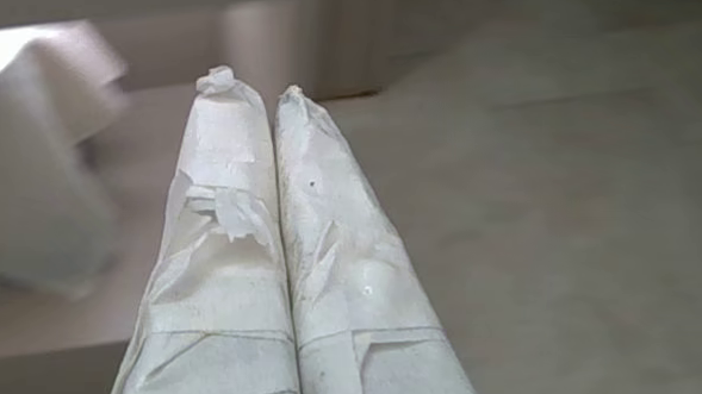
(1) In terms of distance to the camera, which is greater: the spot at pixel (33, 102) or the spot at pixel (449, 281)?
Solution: spot at pixel (449, 281)
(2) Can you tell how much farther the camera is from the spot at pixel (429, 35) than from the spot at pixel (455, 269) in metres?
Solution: 0.30
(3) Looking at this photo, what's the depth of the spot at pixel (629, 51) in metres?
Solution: 1.66
